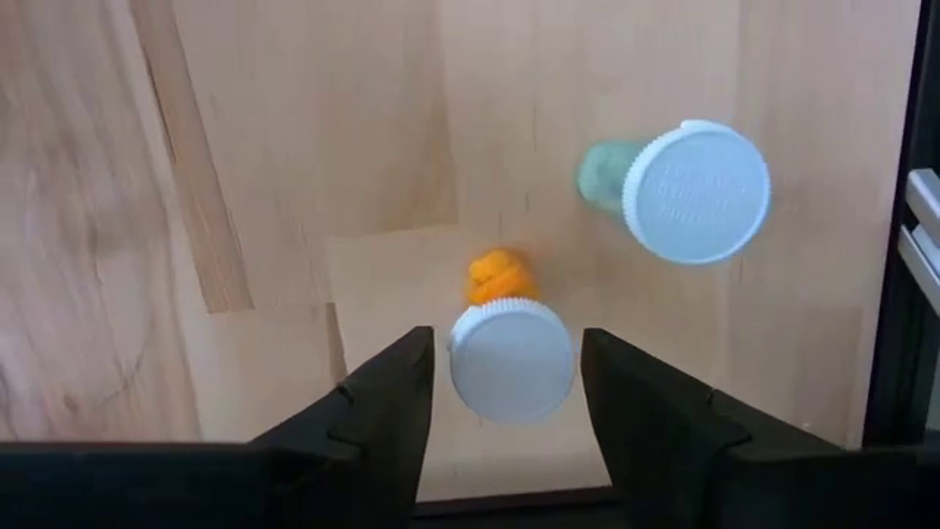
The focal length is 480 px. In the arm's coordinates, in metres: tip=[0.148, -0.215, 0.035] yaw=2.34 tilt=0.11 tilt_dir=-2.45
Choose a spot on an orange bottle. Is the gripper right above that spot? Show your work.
Orange bottle: at (500, 279)
Where the gripper would land: (516, 351)
Gap right in the image ≈ -0.001 m
Gap up in the image ≈ 0.005 m
Image right, in the arm's axes = (cos(yaw), sin(yaw)) = (cos(2.34), sin(2.34)) = (-0.696, 0.718)
Image up, in the arm's axes = (-sin(yaw), cos(yaw)) = (-0.718, -0.696)
Move = gap right * image right + gap up * image up = -0.001 * (-0.696, 0.718) + 0.005 * (-0.718, -0.696) = (-0.003, -0.004) m
New position = tip + move = (0.148, -0.215) + (-0.003, -0.004) = (0.145, -0.219) m
Length of the move = sqrt((-0.003)^2 + (-0.004)^2) = 0.005 m
Lined up (within 0.02 m)? 0.005 < 0.02, so yes
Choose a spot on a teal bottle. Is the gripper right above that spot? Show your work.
Teal bottle: at (676, 191)
Where the gripper would land: (516, 351)
Gap right in the image ≈ 0.031 m
Gap up in the image ≈ 0.037 m
Image right, in the arm's axes = (cos(yaw), sin(yaw)) = (cos(2.34), sin(2.34)) = (-0.696, 0.718)
Image up, in the arm's axes = (-sin(yaw), cos(yaw)) = (-0.718, -0.696)
Move = gap right * image right + gap up * image up = 0.031 * (-0.696, 0.718) + 0.037 * (-0.718, -0.696) = (-0.048, -0.003) m
New position = tip + move = (0.148, -0.215) + (-0.048, -0.003) = (0.100, -0.218) m
Length of the move = sqrt((-0.048)^2 + (-0.003)^2) = 0.048 m
Lined up (within 0.02 m)? 0.048 >= 0.02, so no
